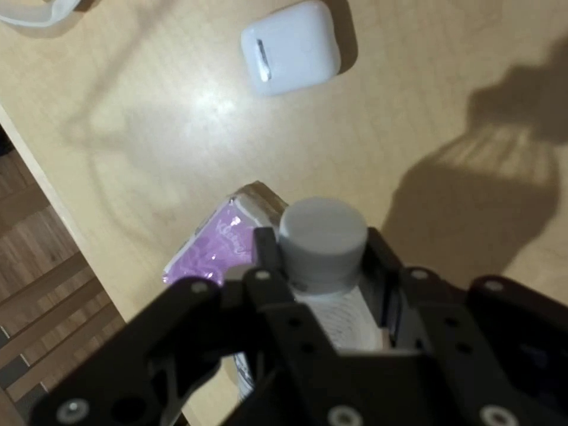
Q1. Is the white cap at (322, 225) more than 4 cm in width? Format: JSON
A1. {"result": false}

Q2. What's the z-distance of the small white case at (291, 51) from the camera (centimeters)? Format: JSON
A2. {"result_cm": 23.5}

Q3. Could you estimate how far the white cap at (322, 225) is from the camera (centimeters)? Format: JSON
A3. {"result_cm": 16.0}

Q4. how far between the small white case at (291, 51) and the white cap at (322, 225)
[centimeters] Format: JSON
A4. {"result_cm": 12.0}

